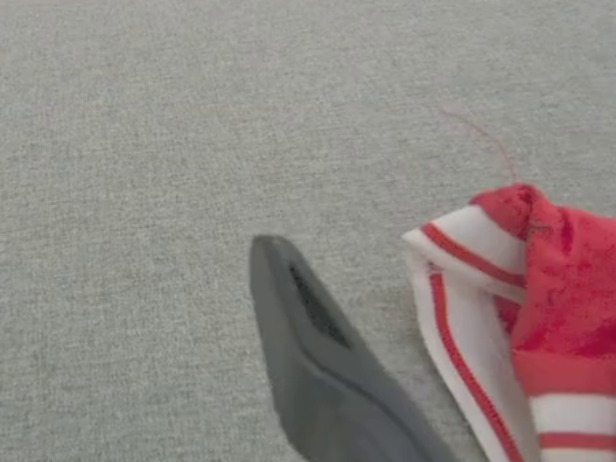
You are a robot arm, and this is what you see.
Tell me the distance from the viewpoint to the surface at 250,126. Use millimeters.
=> 269 mm
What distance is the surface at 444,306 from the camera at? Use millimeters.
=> 198 mm
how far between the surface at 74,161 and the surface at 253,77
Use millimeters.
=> 90 mm
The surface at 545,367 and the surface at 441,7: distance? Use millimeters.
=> 219 mm
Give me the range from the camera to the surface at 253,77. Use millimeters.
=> 296 mm
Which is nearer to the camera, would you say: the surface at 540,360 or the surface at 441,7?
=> the surface at 540,360
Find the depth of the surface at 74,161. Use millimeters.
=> 249 mm
